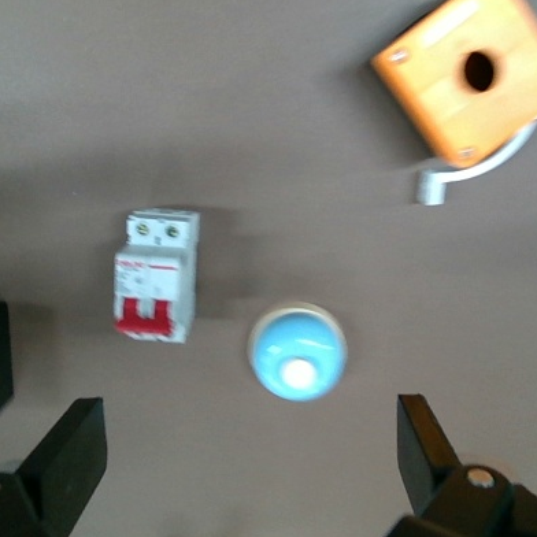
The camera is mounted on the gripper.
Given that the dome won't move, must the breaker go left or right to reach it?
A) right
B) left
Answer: A
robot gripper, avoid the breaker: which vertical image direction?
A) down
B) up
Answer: A
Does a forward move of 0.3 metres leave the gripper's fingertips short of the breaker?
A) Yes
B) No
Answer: B
